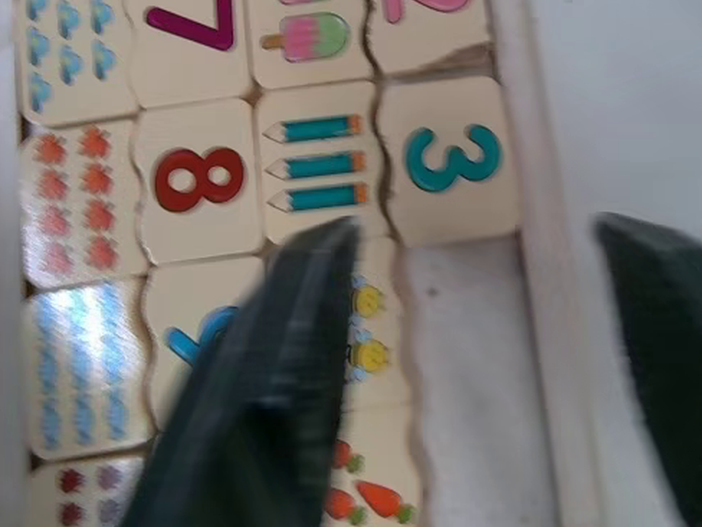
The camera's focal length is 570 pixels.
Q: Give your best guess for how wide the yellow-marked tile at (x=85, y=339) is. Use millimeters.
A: 27 mm
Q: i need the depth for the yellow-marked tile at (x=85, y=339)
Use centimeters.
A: 12.3 cm
